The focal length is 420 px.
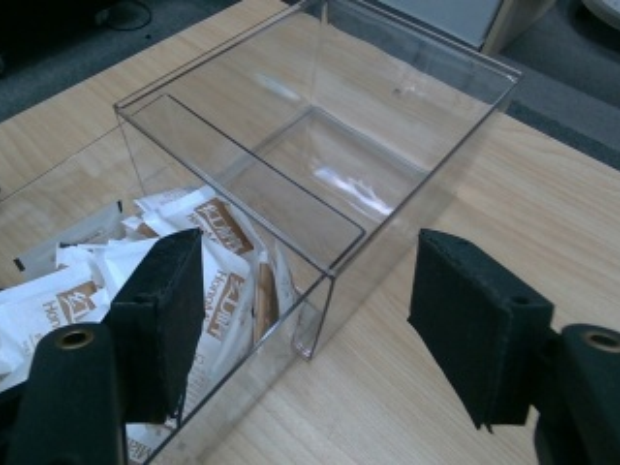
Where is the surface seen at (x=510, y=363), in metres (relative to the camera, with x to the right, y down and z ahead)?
(0.033, 0.021, 0.072)

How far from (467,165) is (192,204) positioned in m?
0.202

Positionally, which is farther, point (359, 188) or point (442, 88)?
point (359, 188)

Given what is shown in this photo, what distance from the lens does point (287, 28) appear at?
11.95 inches

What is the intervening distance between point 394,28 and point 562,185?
0.651ft

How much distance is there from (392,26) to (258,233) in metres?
0.179

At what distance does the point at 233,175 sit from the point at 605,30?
1923 mm

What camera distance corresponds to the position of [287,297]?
0.240 m

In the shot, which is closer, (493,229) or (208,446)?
(208,446)

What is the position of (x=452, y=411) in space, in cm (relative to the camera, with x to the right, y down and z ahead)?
(8.4, 10.7, 25.8)

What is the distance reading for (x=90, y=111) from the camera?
371 millimetres

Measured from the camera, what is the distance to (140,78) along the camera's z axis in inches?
15.84

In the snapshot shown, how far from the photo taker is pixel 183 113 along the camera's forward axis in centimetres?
23.4

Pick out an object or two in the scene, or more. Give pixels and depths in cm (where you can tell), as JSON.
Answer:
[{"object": "sachets", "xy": [225, 295], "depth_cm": 22.8}, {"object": "box", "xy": [318, 192]}, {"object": "bare worktop", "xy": [582, 237], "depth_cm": 34.1}]

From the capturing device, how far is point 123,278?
0.213m

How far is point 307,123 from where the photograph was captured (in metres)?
0.386

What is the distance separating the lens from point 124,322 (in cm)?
6.7

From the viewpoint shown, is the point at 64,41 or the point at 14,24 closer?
the point at 14,24
